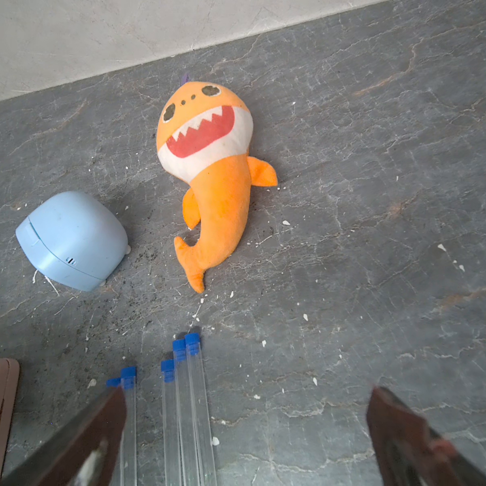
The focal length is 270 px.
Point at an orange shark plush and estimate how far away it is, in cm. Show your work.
Location: (205, 124)
Opposite edges: (201, 82), (233, 251)
Apparent size = sqrt((233 - 201)**2 + (251 - 82)**2) = 172 px
Actual size ~ 18.4 cm
Depth = focal length * actual size / apparent size = 270 * 18.4 / 172 = 28.9 cm
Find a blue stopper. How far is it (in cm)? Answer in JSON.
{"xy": [192, 338], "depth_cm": 29.5}
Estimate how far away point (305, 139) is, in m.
0.363
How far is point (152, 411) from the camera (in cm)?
29.0
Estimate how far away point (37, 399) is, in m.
0.327
